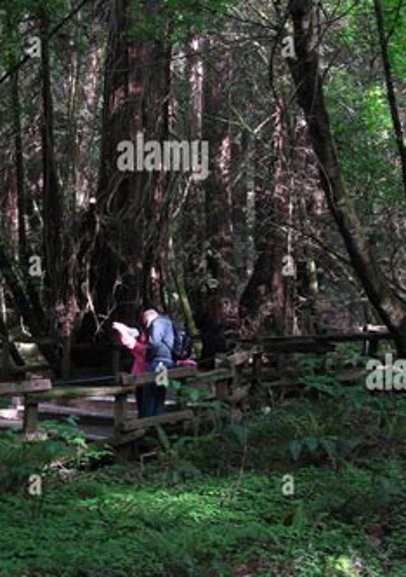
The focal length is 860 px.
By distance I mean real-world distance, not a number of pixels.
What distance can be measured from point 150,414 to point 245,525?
12.3 ft

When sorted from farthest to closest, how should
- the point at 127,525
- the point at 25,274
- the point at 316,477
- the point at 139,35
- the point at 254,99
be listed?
1. the point at 254,99
2. the point at 25,274
3. the point at 139,35
4. the point at 316,477
5. the point at 127,525

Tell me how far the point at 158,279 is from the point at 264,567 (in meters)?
8.80

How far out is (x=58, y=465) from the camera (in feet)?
30.7

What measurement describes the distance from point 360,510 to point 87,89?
12664mm

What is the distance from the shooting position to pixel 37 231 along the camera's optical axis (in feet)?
60.0

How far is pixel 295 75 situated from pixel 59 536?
6.38 meters

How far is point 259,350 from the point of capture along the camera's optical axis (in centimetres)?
1290

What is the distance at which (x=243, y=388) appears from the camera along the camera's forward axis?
1218 cm

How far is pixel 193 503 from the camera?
7.94 metres

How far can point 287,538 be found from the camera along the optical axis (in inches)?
270

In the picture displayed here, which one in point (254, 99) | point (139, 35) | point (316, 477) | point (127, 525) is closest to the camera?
point (127, 525)

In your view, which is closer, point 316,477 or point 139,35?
point 316,477

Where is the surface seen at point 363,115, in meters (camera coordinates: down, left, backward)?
(-3.43, -3.17, -16.91)

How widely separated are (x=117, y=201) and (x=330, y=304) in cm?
962

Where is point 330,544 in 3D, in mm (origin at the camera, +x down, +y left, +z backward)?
(1896, -943, -6714)

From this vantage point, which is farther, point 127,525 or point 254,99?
point 254,99

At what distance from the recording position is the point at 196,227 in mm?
18682

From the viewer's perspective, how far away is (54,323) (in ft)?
49.4

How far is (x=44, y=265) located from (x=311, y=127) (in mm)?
6654

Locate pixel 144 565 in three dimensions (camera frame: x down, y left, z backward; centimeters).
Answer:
(193, 41, -626)

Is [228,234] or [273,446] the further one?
[228,234]

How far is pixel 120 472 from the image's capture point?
930cm
